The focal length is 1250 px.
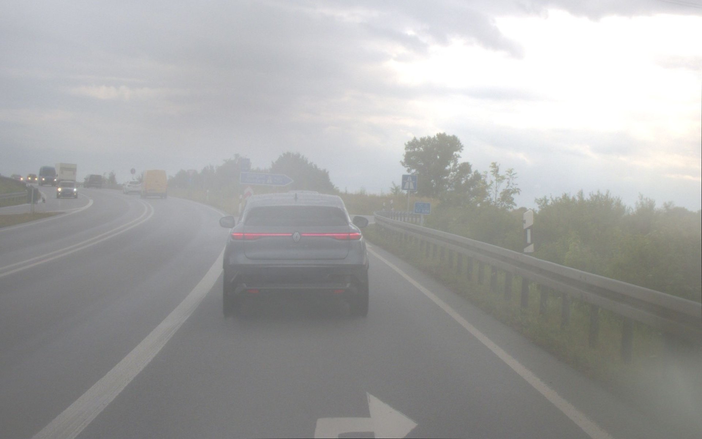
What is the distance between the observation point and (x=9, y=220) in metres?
49.5

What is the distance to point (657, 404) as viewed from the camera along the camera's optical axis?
364 inches

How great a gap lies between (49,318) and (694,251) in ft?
27.1

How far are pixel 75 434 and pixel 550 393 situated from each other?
3.69m

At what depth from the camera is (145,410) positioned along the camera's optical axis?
868 centimetres

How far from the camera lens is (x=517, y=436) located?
781cm

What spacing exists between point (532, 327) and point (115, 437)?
24.8 ft

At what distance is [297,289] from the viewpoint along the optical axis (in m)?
13.9

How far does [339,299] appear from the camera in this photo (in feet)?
45.8

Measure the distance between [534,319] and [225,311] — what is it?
12.3 ft

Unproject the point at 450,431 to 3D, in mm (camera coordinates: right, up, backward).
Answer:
(653, -1373, -8004)

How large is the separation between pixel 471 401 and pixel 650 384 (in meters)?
1.83

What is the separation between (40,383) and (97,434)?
71.7 inches

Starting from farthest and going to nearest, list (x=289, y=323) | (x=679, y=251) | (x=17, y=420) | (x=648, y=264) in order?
(x=648, y=264) > (x=679, y=251) > (x=289, y=323) > (x=17, y=420)

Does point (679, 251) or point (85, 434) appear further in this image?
point (679, 251)

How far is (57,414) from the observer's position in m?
8.61

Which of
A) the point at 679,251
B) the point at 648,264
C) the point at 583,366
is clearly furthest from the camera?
the point at 648,264

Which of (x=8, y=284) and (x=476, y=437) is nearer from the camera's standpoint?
(x=476, y=437)

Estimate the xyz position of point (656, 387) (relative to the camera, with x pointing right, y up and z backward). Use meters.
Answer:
(2.47, -1.38, -10.03)

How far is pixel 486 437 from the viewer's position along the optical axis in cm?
792

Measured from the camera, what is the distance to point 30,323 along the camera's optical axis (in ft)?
46.2

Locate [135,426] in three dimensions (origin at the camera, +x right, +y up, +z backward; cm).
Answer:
(-138, -135, -807)

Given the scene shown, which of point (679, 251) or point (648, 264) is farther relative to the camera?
point (648, 264)
